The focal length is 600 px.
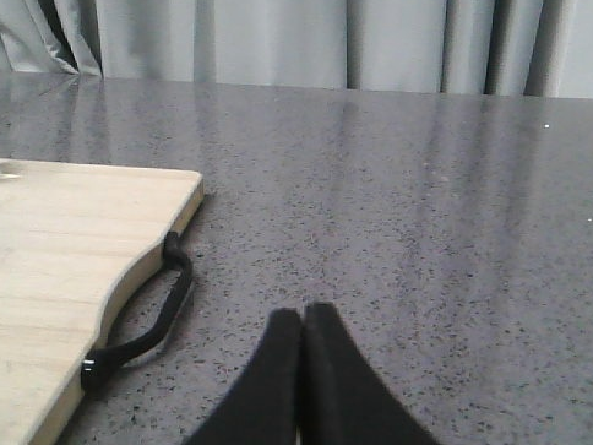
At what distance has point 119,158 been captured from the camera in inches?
18.66

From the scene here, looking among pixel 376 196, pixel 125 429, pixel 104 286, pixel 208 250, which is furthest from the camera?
pixel 376 196

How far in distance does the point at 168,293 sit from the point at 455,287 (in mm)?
148

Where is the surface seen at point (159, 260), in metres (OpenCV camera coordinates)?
(-0.071, 0.020, 0.317)

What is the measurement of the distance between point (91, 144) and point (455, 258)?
0.320 m

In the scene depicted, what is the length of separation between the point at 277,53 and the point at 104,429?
0.547 m

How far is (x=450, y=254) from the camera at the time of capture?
34.8cm

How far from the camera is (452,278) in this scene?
32.4cm

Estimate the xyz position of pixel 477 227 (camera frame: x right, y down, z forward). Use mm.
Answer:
(115, 3, 380)

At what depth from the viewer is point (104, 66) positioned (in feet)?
2.352

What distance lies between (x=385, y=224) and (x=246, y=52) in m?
0.409

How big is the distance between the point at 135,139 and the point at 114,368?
12.36 inches

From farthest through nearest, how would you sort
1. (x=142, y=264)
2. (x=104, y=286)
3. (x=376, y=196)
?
1. (x=376, y=196)
2. (x=142, y=264)
3. (x=104, y=286)

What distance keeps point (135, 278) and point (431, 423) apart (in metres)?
0.153

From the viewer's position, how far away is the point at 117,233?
319 mm

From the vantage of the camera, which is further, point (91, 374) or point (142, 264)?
point (142, 264)

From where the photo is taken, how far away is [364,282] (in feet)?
1.042

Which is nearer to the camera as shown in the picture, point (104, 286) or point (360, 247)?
point (104, 286)

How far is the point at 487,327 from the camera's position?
11.21 inches

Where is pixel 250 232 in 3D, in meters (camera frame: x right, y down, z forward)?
(-0.028, 0.006, 0.366)

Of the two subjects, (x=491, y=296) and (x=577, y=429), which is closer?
(x=577, y=429)

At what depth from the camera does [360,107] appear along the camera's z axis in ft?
2.081

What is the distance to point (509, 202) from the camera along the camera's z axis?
41.7 cm
